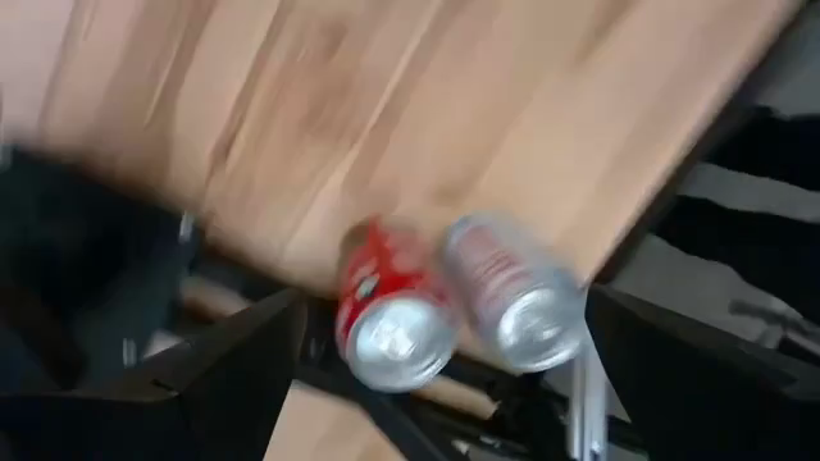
Query: I need the width of the can located at (397, 318). Use cm.
Result: About 6.0 cm across.
Query: How far is the can located at (397, 318) from where the picture was taken? Use cm.
Result: Depth: 20.6 cm.
